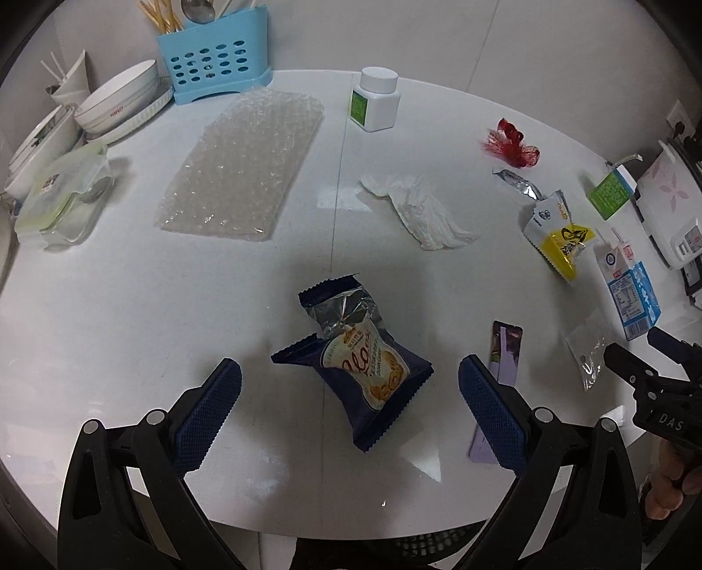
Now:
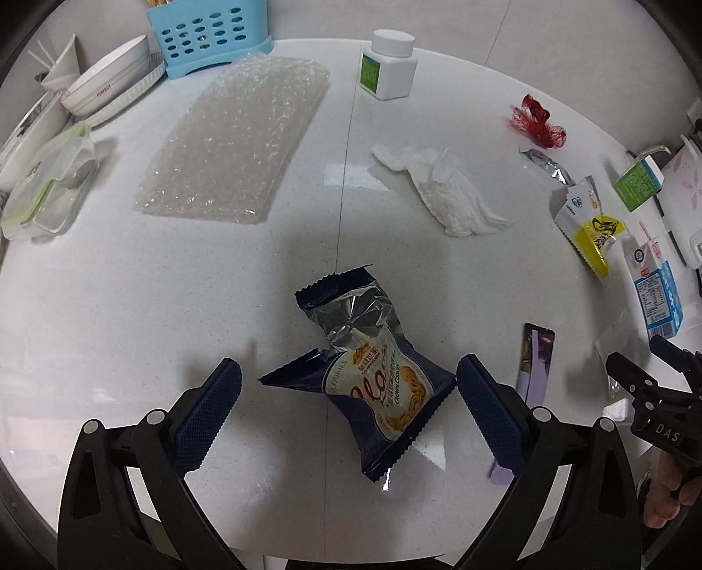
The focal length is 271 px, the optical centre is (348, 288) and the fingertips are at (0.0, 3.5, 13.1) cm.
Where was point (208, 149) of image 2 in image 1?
[221, 175]
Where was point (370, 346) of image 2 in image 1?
[356, 329]
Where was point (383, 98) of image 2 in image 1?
[370, 130]
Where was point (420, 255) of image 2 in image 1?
[399, 266]
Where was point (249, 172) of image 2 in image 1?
[257, 197]
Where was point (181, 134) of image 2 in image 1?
[196, 161]
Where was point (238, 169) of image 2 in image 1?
[248, 195]
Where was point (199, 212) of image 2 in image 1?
[215, 230]
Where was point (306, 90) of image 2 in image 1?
[304, 124]
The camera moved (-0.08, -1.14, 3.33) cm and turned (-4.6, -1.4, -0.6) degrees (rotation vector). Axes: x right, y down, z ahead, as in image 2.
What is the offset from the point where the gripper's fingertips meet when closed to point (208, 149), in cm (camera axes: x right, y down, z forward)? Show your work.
Match in image 1: (221, 175)
Lens distortion: too large to triangulate
Depth ~ 15.7 cm
Right of the camera ~ -10.1 cm
Down from the camera ~ -10.0 cm
Offset = (right, down, depth) - fingertips = (-10.1, -10.0, 15.7) - (0.0, 3.5, 13.1) = (-10.1, -13.5, 2.6) cm
Would the fingertips close on that exact spot? no
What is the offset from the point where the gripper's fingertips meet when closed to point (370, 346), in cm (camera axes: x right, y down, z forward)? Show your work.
Match in image 1: (356, 329)
Lens distortion: small
With the camera's turn undone = (356, 329) rotated by (4.6, 1.4, 0.6) degrees = (362, 307)
Parallax in y = 307 - 346 = -39 px
Pixels from centre = 307 - 288 = 19 px
Depth = (focal length * move down - pixels from centre * move ahead) / parallax = (271 * (-1.14) - 19 * 3.33) / (-39) = (-308.94 - 63.27) / (-39) = -372.21 / (-39) = 9.5 cm
Right of the camera = (x - centre x) * depth / focal length = (370 - 348) * 9.5 / 271 = 0.8 cm
Down from the camera = (y - centre y) * depth / focal length = (346 - 288) * 9.5 / 271 = 2.0 cm
Offset = (right, down, depth) - fingertips = (0.8, 2.0, 9.5) - (0.0, 3.5, 13.1) = (0.8, -1.5, -3.6) cm
Would the fingertips close on that exact spot? no
